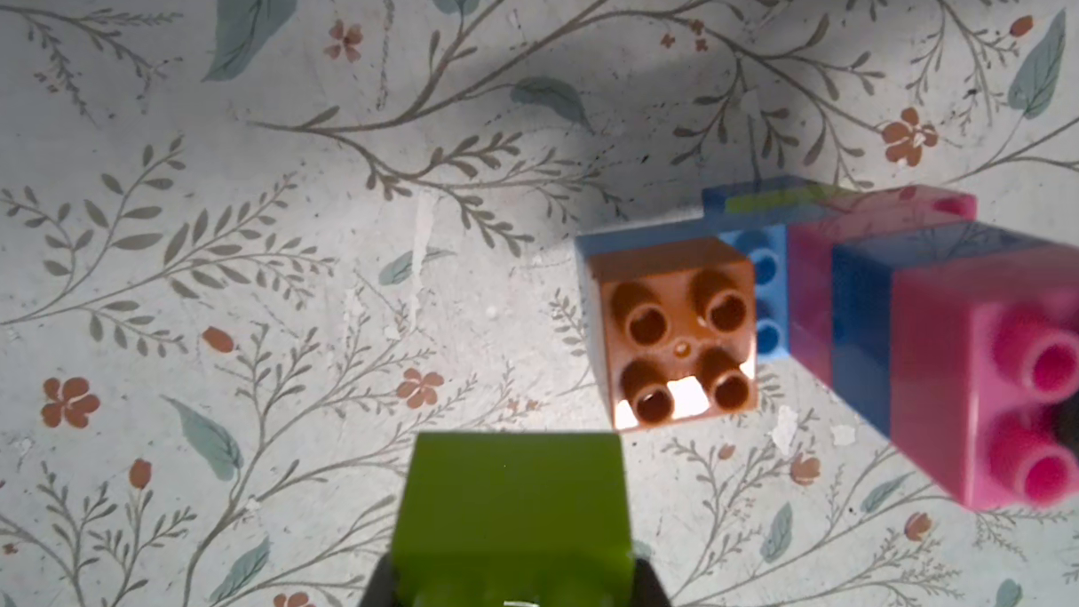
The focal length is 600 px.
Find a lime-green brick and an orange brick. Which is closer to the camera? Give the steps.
Lime-green brick: at (514, 563), depth ≈ 7.6 cm
Orange brick: at (674, 292), depth ≈ 11.7 cm
Compare the depths: 7.6 < 11.7
Closer to the camera: lime-green brick
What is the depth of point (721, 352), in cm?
11.9
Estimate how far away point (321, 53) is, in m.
0.170
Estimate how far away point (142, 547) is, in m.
0.193
